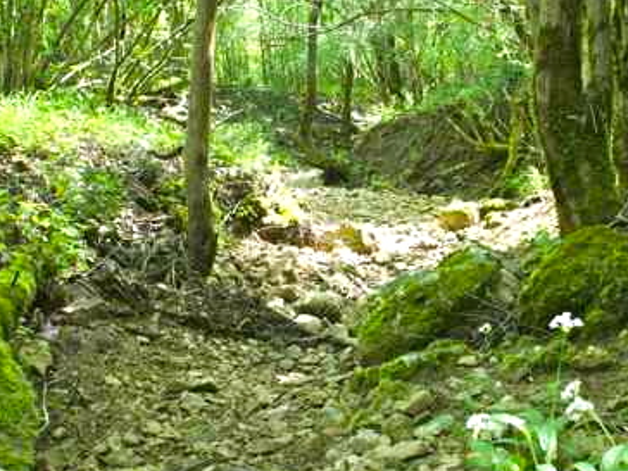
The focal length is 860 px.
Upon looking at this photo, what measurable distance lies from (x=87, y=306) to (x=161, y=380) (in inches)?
30.5

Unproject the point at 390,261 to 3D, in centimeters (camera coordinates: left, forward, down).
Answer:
(-67, 746, 22)

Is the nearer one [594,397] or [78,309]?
[594,397]

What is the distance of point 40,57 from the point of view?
11724mm

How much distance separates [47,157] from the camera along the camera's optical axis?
22.6ft

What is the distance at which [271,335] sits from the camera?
5541mm

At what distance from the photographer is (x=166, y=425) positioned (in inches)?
163

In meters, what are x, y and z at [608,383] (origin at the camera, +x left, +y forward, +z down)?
(-1.17, 3.45, 0.59)

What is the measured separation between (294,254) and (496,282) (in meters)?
2.72

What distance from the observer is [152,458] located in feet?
12.3

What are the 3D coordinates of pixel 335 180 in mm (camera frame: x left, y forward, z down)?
(-340, 13569, -875)

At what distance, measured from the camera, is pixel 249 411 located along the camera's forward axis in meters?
4.33

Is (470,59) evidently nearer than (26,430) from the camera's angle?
No

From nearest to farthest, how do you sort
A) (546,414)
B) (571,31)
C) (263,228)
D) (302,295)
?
(546,414) < (571,31) < (302,295) < (263,228)

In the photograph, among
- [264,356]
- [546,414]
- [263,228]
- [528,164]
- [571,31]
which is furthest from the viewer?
[528,164]

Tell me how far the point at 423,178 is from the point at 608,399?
9351 mm

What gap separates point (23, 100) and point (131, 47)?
300 centimetres

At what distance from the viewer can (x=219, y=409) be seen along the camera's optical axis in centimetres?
437

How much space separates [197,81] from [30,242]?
5.41 feet

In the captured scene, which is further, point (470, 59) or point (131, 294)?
point (470, 59)

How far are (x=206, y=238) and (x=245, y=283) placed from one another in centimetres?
49

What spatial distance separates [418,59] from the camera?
14.1 metres

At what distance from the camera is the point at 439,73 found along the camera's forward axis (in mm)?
14404
